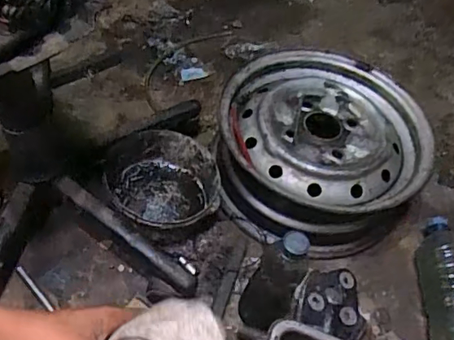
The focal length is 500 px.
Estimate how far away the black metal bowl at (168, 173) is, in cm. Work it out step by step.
Edge pixels: (102, 178), (220, 178)
Physical size ≈ 20.2 cm
Size in the image = 220 - 102 = 118 px
Depth = focal length × physical size / size in the image = 500 × 20.2 / 118 = 85.6 cm
